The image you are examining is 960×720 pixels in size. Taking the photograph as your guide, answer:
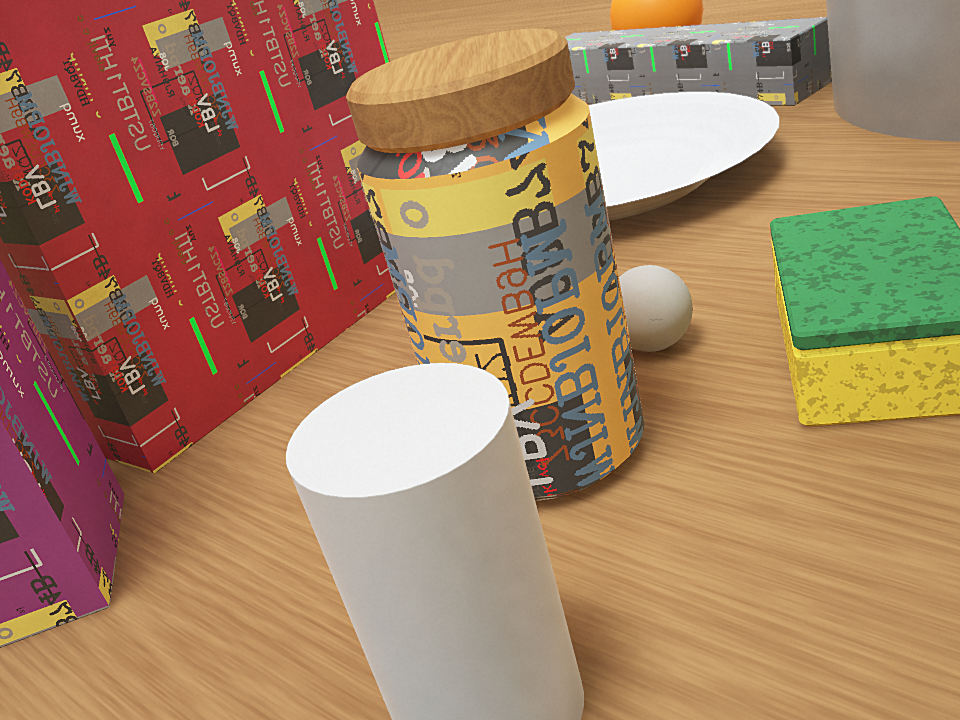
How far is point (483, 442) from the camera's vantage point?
15.9cm

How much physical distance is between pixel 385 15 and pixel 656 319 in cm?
120.7

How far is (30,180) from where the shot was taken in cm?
28.8

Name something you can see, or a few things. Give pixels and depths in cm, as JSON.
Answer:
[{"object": "ball", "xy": [655, 307], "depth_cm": 31.0}, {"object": "sponge", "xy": [870, 311], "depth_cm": 25.5}]

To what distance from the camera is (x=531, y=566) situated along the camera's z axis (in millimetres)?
175

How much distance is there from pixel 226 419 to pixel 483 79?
20.4 cm

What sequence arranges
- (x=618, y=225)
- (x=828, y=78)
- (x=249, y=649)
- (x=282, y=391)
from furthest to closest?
(x=828, y=78)
(x=618, y=225)
(x=282, y=391)
(x=249, y=649)

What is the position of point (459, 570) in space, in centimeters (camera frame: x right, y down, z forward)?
(-0.4, 3.8, 16.2)

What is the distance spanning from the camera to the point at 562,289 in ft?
0.77

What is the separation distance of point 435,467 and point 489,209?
8.5 cm

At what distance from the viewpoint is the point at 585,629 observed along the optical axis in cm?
22.2

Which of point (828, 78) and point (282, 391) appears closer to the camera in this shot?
point (282, 391)

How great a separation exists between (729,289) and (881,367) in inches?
4.28

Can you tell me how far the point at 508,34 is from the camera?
0.25 m

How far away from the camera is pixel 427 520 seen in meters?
0.16

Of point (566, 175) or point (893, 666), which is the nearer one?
point (893, 666)

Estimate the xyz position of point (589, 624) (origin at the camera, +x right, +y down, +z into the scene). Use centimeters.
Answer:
(2.7, 6.6, 22.3)

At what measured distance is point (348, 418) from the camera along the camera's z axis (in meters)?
0.18
